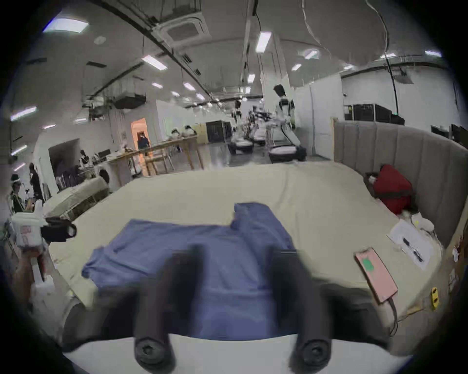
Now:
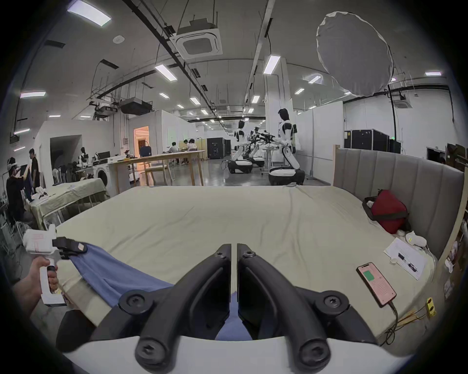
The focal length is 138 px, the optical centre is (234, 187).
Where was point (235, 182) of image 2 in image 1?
[237, 163]
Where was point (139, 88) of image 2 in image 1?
[130, 81]
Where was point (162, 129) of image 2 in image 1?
[159, 119]
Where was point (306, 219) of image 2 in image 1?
[302, 198]
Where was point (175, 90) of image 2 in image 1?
[167, 79]
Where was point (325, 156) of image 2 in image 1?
[325, 131]
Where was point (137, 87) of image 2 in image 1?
[128, 81]
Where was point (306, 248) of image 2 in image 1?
[299, 228]
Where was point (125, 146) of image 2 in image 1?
[124, 141]
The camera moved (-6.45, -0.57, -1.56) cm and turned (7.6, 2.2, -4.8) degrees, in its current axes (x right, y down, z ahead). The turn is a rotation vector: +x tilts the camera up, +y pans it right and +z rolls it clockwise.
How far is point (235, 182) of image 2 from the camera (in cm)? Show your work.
In image 1: (237, 163)
Lens distortion: small
Without the rotation = (237, 163) rotated by (-7.6, -2.2, 4.8) degrees = (233, 182)
Disparity in x = 233 − 235 = -2 px, too small to triangulate
Estimated depth ≈ 308.3 cm
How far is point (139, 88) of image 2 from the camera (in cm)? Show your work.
In image 1: (130, 81)
Lens distortion: too large to triangulate
Estimated depth ≈ 500.1 cm
